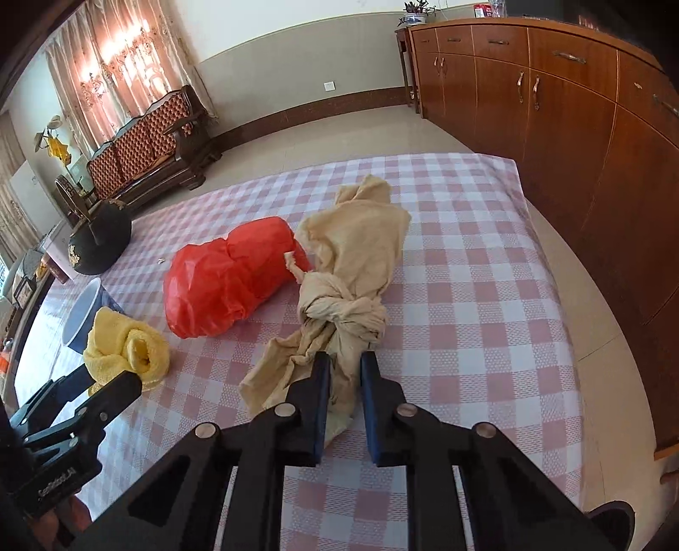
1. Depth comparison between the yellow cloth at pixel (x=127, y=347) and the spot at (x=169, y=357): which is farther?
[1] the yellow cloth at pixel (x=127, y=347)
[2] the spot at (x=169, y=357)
2
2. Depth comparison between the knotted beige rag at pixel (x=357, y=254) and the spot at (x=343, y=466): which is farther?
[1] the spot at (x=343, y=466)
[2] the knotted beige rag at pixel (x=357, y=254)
2
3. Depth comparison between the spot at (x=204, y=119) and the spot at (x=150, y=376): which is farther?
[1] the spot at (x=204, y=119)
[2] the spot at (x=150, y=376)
1
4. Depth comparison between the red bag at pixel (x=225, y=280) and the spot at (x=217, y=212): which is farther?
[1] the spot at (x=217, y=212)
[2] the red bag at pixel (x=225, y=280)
1
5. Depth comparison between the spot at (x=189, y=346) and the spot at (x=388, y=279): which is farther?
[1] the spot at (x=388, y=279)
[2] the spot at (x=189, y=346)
2
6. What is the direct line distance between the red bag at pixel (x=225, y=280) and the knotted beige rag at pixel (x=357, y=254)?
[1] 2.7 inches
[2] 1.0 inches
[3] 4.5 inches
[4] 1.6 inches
1
